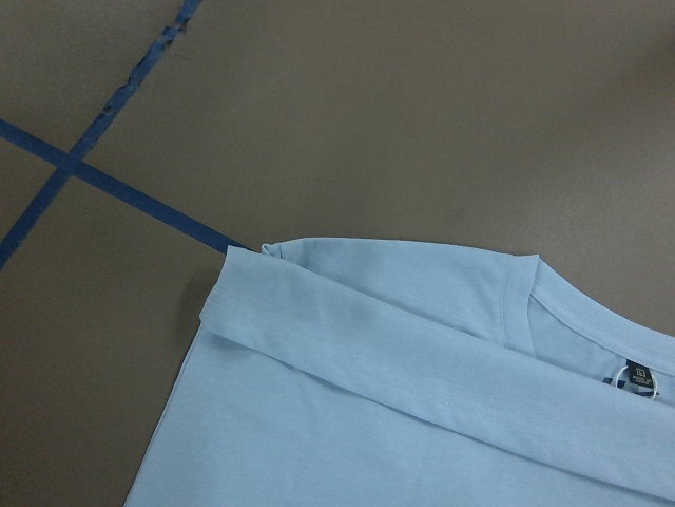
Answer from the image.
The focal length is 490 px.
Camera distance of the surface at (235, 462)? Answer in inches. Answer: It's roughly 10.2 in from the lens.
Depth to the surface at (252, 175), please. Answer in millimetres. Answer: Approximately 306 mm.
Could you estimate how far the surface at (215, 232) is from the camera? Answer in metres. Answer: Looks like 0.294 m.
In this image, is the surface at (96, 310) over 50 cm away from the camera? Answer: no
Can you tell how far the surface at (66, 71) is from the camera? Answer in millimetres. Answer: It's about 310 mm away.
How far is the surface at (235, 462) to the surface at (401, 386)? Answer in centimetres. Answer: Somewhere around 9.8 cm.
